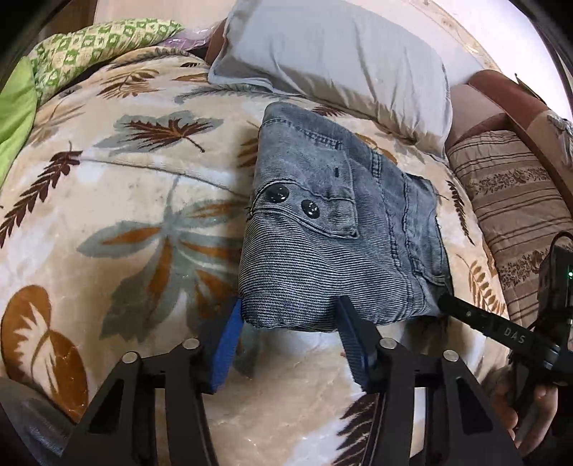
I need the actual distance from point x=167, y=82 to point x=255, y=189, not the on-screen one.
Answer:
0.378 metres.
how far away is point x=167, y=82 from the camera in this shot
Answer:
0.295 metres.
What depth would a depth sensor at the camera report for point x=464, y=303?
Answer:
0.154 metres.
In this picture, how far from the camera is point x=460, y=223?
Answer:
0.352 metres.
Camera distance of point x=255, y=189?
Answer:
0.144 metres.
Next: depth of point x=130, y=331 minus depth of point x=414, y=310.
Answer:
-0.039 metres.
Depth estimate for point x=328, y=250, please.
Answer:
0.133 metres.
